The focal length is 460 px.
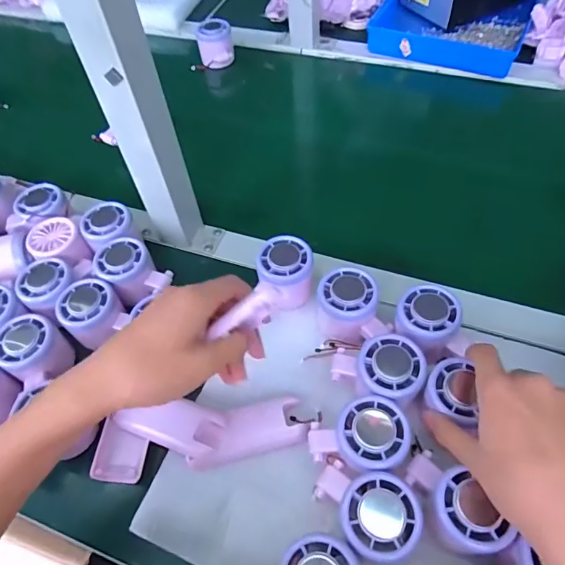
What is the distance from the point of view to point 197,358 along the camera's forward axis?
30.8cm

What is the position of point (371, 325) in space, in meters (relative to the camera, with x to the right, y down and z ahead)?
(0.082, 0.039, 0.419)

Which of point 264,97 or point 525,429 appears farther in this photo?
point 264,97

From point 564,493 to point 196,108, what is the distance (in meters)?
0.745

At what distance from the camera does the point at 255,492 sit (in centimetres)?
37.3

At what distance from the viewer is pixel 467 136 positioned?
870 mm

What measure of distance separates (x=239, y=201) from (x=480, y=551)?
0.724m

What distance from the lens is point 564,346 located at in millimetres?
429

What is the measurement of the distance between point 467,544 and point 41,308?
41.6cm

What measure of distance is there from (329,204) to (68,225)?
577mm

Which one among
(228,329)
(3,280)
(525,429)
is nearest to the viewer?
(525,429)

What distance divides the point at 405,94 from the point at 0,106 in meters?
0.707

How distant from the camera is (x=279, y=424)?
392 millimetres

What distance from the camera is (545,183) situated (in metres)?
0.825

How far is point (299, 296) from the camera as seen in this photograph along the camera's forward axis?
1.464 ft

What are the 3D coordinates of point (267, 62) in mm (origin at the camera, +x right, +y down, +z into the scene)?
(-26, -387, 808)

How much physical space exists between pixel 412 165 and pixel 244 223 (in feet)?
1.167

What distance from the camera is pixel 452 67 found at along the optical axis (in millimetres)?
728

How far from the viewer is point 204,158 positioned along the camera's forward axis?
838 mm

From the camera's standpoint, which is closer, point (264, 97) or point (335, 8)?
point (335, 8)

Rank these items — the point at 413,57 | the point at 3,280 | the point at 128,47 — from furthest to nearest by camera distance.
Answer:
the point at 413,57, the point at 3,280, the point at 128,47

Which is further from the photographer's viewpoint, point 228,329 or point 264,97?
point 264,97

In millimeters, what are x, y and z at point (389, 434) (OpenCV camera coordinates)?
(80, 114, 345)
